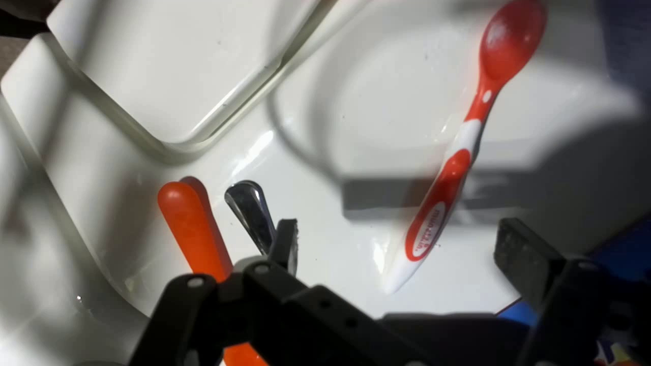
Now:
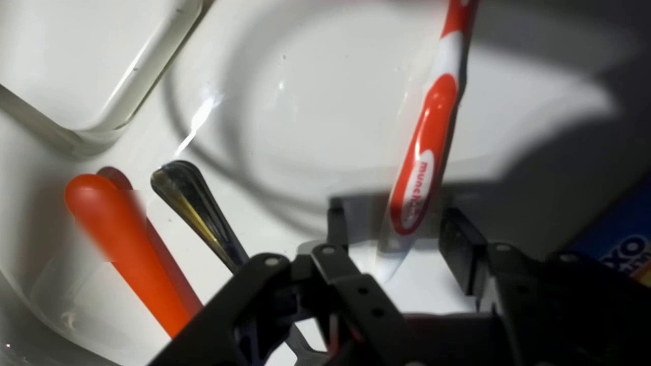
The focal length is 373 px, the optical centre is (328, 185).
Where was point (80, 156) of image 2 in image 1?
[169, 163]
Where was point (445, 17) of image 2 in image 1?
[468, 105]
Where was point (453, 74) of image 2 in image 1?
[469, 149]
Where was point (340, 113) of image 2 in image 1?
[378, 162]
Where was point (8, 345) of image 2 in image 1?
[78, 298]
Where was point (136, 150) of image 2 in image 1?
[214, 166]
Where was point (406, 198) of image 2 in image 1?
[418, 234]
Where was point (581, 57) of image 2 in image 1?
[567, 147]
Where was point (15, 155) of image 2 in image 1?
[111, 152]
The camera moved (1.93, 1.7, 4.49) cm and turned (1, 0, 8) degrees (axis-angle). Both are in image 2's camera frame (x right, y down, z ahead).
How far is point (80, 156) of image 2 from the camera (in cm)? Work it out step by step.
Match in image 1: (169, 163)
Lens distortion: small
With the camera's turn undone = (169, 163) rotated by (-1, 0, -8) degrees = (168, 192)
Parallax in x = 168 - 80 = 88 px
Pixels from centre = 168 - 328 = -160 px
Depth = (focal length * move right - pixels from centre * move ahead) / parallax = (373 * 1.93 - (-160) * 4.49) / 88 = (719.89 - (-718.4)) / 88 = 1438.29 / 88 = 16.3 cm
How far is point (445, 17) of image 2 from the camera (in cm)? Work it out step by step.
Match in image 1: (468, 105)
Lens distortion: small
With the camera's turn undone = (468, 105) rotated by (-1, 0, -8) degrees = (455, 93)
Parallax in y = 93 - 17 = 76 px
Pixels from centre = 93 - 185 = -92 px
Depth = (focal length * move down - pixels from centre * move ahead) / parallax = (373 * 1.7 - (-92) * 4.49) / 76 = (634.1 - (-413.08)) / 76 = 1047.18 / 76 = 13.8 cm
